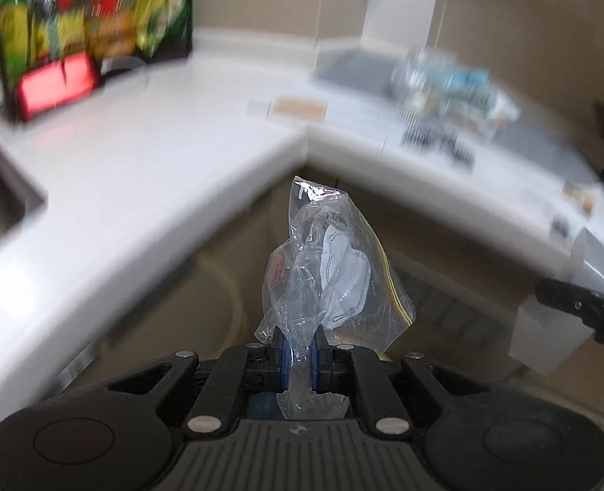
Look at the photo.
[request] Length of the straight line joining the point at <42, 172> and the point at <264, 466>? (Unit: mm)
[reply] Around 371 mm.
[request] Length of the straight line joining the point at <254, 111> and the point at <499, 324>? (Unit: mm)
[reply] Around 421 mm.
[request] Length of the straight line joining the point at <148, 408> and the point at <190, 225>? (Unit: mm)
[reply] Around 209 mm.
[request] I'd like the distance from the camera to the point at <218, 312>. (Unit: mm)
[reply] Around 374 mm.
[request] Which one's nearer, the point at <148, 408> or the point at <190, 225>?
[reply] The point at <148, 408>.
